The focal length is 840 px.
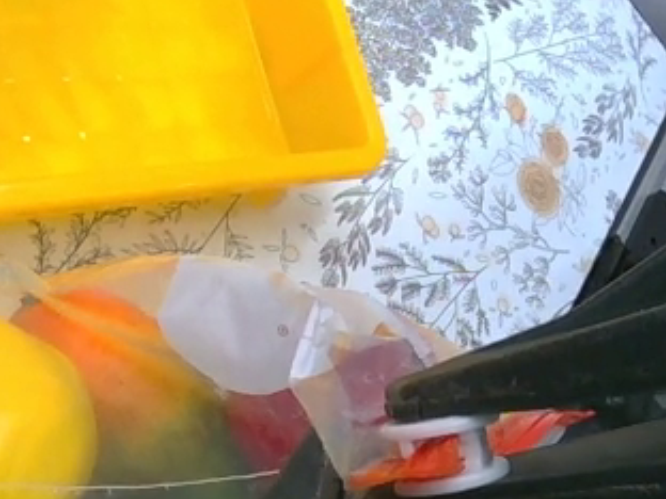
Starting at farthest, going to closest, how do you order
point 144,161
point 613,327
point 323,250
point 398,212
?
1. point 398,212
2. point 323,250
3. point 144,161
4. point 613,327

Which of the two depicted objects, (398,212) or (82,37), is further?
(398,212)

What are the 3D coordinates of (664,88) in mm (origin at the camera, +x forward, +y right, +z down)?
(685, 267, -129)

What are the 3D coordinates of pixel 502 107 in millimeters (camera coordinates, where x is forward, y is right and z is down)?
(565, 112, -92)

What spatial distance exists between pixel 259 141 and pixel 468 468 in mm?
350

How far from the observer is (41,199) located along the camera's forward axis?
0.305 meters

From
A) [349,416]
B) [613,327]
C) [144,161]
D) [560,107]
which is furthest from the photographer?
[560,107]

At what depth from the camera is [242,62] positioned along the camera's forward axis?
45.1 centimetres

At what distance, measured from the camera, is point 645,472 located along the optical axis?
0.090 metres

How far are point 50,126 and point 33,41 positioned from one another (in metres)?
0.041

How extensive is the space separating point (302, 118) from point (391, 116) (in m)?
0.084

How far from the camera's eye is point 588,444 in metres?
0.100

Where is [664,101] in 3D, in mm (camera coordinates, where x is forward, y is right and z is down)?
(680, 266, -118)

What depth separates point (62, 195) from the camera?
309 mm

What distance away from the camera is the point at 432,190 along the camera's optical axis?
505 mm

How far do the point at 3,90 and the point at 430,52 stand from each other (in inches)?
10.56

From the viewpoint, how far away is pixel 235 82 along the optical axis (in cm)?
44.4

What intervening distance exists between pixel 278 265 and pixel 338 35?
4.51 inches

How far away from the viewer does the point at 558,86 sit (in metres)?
0.606

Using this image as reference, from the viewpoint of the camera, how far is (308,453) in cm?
12.4

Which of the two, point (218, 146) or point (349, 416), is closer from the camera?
point (349, 416)

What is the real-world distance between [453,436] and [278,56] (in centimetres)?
36.5
